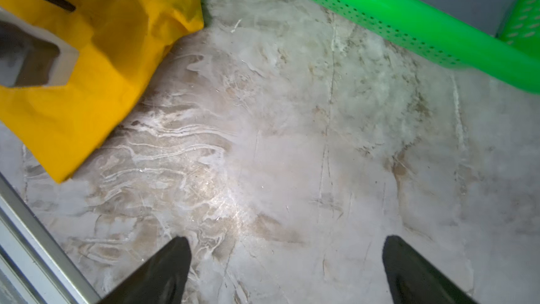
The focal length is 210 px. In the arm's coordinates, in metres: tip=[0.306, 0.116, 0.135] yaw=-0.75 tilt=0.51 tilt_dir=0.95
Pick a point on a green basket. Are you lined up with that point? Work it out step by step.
Green basket: pixel (531, 70)
Going straight down, the gripper lands at: (297, 186)
Offset right in the picture ≈ 0.127 m
Offset up in the picture ≈ 0.080 m
Picture right, in the arm's axes = (cos(yaw), sin(yaw)) = (cos(-0.75), sin(-0.75)) = (0.732, -0.682)
Picture up, in the arm's axes = (-sin(yaw), cos(yaw)) = (0.682, 0.732)
Move = offset right × picture right + offset up × picture up = 0.127 × (0.732, -0.682) + 0.080 × (0.682, 0.732) = (0.148, -0.028) m
Goal = tip + move = (0.306, 0.116) + (0.148, -0.028) = (0.454, 0.088) m
Distance to move = √(0.148² + (-0.028)²) = 0.151 m
Lined up (within 0.02 m)? 0.151 ≥ 0.02, so no
